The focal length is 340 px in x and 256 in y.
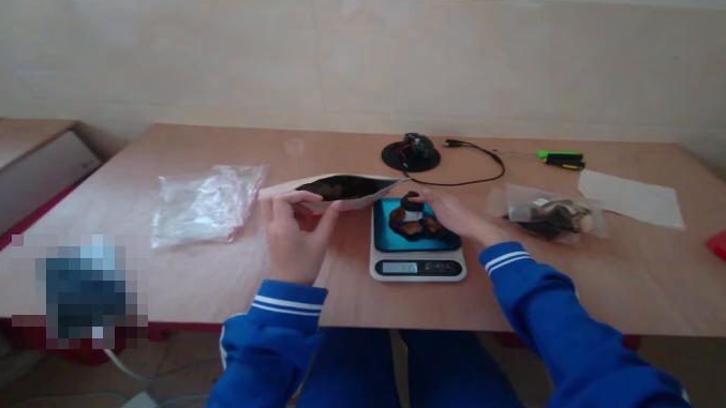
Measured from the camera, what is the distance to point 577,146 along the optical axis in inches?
27.71

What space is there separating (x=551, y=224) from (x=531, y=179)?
0.580 ft

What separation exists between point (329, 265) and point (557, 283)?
0.29 meters

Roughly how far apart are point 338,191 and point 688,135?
789mm

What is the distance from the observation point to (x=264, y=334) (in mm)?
317

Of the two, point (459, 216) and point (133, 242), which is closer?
point (459, 216)

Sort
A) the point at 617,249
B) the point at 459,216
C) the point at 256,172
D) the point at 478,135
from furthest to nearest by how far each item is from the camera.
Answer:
the point at 478,135, the point at 256,172, the point at 617,249, the point at 459,216

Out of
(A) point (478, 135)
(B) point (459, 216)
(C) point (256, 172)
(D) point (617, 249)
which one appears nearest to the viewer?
(B) point (459, 216)

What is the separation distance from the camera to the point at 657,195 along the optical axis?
0.61 meters

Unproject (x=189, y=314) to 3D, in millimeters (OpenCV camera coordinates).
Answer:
(-209, 175, 475)

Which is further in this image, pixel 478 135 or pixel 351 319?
pixel 478 135

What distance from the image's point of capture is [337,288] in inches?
19.57

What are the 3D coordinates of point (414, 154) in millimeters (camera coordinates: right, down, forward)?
(104, -134, 680)

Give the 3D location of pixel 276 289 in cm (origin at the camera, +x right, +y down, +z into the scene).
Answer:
(-8.2, 10.8, 36.5)

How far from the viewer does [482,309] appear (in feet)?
1.53

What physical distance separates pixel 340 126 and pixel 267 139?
0.527 ft

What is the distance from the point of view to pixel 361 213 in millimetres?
579

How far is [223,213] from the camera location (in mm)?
571

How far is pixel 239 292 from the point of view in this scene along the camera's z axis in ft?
1.64

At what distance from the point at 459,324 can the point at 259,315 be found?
0.817 ft

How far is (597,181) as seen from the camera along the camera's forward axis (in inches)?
25.18

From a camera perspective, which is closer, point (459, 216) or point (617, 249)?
point (459, 216)

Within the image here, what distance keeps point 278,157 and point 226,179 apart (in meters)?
0.12
